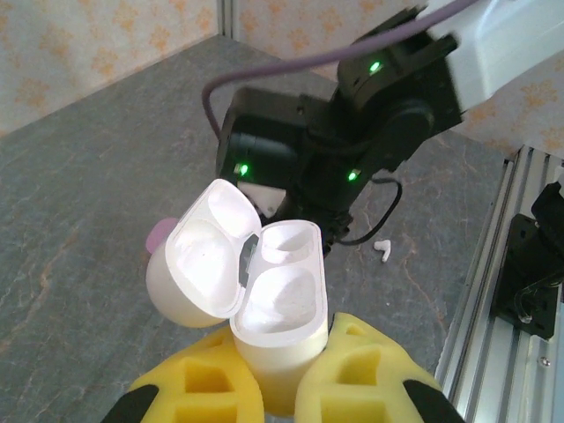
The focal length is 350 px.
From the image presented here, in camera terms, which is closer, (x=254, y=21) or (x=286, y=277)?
(x=286, y=277)

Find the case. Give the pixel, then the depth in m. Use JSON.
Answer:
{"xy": [278, 290], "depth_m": 0.083}

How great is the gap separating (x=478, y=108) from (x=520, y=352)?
478mm

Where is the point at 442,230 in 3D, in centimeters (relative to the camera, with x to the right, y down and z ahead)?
(24.6, 2.7, 51.4)

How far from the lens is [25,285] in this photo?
39.4 centimetres

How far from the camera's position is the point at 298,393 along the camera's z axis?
59 mm

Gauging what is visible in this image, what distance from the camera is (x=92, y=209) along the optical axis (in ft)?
1.551

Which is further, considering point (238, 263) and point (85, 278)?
point (85, 278)

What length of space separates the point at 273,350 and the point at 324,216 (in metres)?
0.230

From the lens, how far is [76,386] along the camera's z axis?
0.335 meters

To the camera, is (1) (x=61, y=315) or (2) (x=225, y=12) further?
(2) (x=225, y=12)

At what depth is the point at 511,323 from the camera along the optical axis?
428 mm

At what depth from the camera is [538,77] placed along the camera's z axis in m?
0.601

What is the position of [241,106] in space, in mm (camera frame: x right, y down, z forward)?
(-24, -71, 232)

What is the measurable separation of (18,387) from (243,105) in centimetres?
34.4

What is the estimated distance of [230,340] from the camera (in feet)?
0.259

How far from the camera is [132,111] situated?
621 millimetres

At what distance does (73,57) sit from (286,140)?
55.5cm
